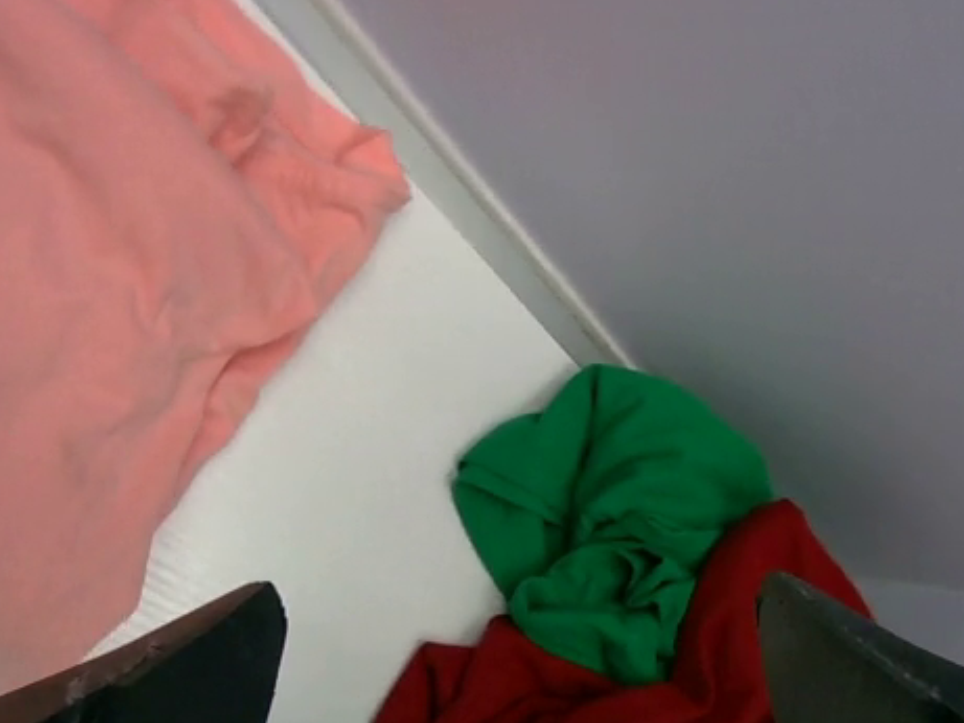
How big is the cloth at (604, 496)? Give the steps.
Physical size ≈ 15.8 cm
Edges: (524, 635), (672, 382)
Size in the image = √((672 - 524)² + (635 - 382)²) = 293 px
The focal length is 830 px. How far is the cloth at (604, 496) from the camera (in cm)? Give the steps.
Distance from the camera = focal length · physical size / size in the image = 830 · 15.8 / 293 = 44.8 cm
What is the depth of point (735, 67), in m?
0.302
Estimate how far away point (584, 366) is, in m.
0.477
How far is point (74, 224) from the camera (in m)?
0.257
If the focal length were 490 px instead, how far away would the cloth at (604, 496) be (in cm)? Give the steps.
Distance from the camera = focal length · physical size / size in the image = 490 · 15.8 / 293 = 26.4 cm
